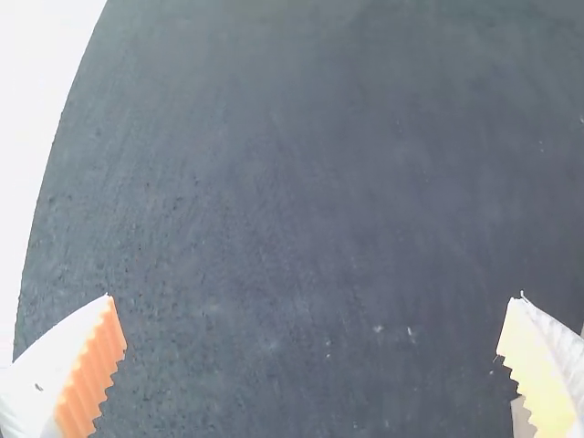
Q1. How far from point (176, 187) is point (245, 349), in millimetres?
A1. About 142 millimetres.

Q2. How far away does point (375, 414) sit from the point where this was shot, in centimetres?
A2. About 28.8 centimetres.

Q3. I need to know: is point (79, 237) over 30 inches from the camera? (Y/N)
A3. N.

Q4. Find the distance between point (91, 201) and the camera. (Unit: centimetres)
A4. About 38.3 centimetres.

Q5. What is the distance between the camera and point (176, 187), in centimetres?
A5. About 37.9 centimetres.

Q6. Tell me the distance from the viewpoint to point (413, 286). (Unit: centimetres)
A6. About 32.5 centimetres.

